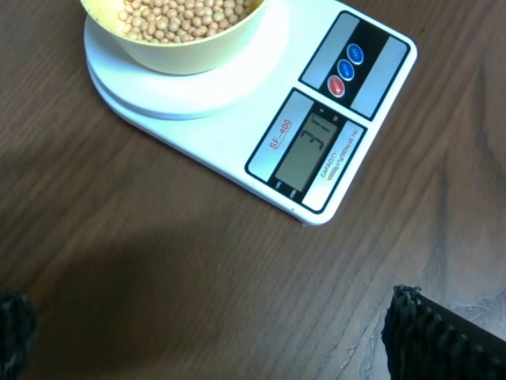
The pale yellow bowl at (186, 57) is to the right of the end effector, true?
No.
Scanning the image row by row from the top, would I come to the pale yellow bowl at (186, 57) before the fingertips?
Yes.
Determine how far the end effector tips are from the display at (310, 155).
166 mm.
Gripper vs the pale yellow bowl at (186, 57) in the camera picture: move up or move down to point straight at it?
Up.
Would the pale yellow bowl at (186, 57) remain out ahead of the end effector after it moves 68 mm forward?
Yes.
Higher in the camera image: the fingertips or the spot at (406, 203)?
The spot at (406, 203).
